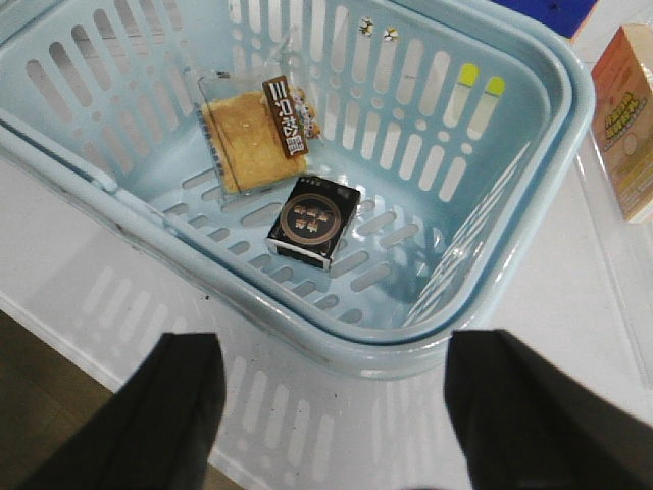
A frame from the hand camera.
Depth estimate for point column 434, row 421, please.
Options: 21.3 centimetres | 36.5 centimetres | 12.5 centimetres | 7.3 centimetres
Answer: 36.5 centimetres
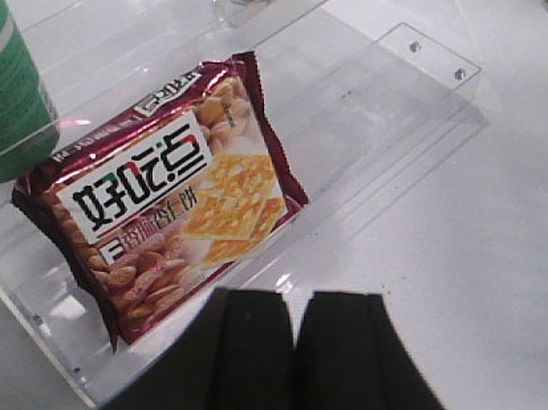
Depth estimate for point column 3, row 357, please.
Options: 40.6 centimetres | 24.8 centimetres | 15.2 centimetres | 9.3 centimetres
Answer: 40.6 centimetres
